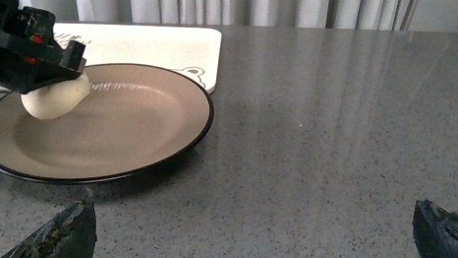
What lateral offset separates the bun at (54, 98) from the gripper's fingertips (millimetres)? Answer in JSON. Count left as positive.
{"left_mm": 153}
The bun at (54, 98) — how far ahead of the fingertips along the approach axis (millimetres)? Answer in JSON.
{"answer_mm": 239}
